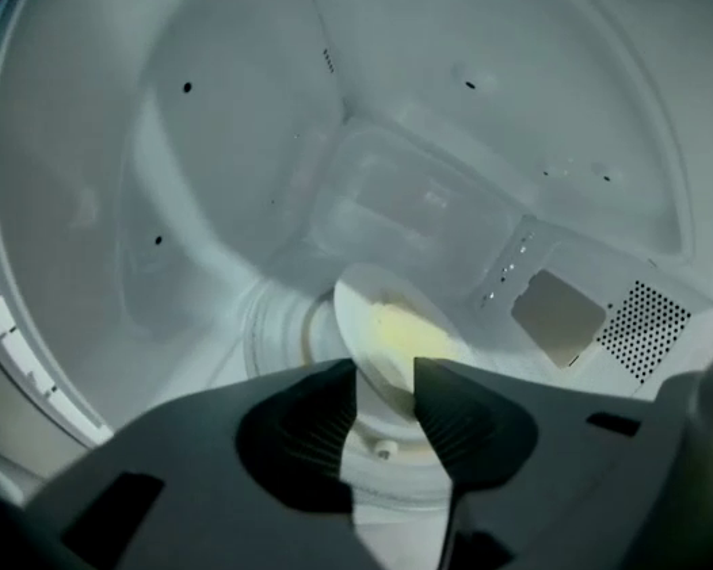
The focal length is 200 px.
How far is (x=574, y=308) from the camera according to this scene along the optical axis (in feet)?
0.417

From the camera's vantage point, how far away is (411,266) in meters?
0.264

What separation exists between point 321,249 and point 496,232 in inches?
9.21

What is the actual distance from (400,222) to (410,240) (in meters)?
0.026

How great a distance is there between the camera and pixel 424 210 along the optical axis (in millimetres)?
230

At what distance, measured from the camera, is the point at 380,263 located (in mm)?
265

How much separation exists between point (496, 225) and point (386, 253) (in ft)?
0.509

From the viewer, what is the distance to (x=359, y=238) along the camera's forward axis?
0.251 meters

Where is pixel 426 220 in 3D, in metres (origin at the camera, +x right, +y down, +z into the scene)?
(0.086, -0.081, 0.236)

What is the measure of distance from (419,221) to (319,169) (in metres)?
0.134

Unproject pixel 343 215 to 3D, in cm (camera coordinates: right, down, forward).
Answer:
(-1.7, -8.3, 23.8)

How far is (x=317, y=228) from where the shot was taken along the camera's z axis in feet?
0.801

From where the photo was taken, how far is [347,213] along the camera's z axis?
0.237 m

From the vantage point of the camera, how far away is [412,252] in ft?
0.841

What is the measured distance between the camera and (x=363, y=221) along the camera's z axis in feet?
0.792

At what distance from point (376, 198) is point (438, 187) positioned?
0.078m

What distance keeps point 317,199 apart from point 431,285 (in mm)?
186

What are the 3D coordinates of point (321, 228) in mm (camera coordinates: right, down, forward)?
(-43, -69, 244)
